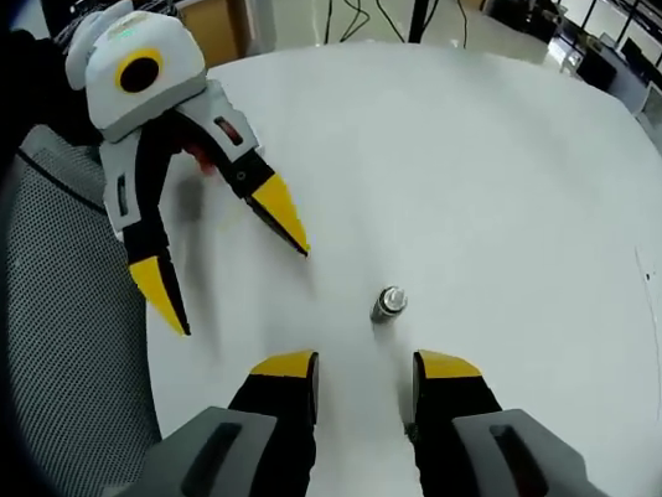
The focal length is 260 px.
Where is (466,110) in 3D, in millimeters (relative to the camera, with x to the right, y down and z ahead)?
(168, -175, 267)

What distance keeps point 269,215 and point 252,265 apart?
0.232 ft

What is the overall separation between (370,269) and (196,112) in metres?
0.16

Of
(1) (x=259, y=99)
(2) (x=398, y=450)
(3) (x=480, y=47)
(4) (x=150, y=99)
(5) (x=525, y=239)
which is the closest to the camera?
(4) (x=150, y=99)

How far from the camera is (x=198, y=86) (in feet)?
0.39

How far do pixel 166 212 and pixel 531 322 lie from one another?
0.35 meters

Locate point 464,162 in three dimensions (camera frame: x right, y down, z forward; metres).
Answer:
(0.133, -0.087, 0.231)

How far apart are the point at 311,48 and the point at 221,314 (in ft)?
1.37

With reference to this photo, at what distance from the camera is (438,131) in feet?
0.82

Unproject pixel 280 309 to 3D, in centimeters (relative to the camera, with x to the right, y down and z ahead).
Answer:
(-3.7, 4.4, 18.5)

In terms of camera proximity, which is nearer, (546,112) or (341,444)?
(341,444)

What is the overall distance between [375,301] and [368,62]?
0.34 m

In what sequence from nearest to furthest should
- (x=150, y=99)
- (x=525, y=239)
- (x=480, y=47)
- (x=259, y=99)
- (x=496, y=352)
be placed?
(x=150, y=99)
(x=496, y=352)
(x=525, y=239)
(x=259, y=99)
(x=480, y=47)

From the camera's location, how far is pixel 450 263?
7.50 inches

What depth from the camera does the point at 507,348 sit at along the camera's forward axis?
158mm

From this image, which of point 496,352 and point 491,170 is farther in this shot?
point 491,170

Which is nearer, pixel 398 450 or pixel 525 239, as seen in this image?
pixel 398 450

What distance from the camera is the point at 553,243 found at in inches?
7.47

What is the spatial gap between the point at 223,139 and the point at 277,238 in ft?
0.31

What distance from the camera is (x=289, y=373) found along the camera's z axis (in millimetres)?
92

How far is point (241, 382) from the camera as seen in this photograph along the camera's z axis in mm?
164

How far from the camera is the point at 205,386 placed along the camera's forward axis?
16.3cm

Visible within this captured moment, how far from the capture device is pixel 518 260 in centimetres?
18.6
